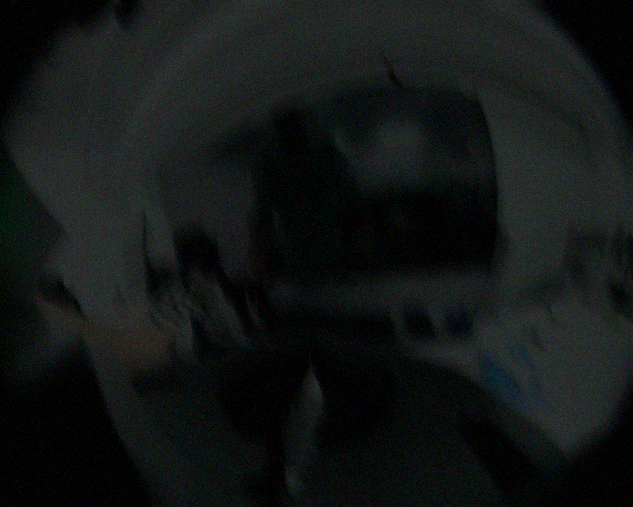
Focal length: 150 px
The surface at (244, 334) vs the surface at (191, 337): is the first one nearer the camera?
No.
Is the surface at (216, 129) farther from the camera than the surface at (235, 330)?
Yes.
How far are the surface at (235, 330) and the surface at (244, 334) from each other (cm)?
1.9
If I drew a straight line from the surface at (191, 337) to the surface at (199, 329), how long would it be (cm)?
2.8
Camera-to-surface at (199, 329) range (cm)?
20.9
